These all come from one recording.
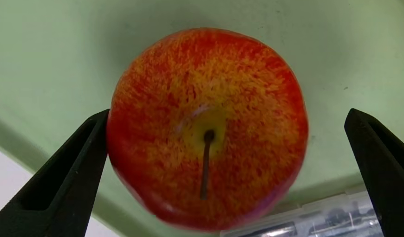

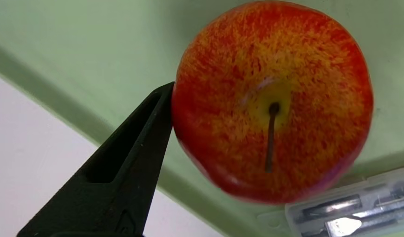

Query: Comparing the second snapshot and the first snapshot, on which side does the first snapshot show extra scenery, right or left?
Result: right
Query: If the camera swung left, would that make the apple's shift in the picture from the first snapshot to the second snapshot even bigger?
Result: yes
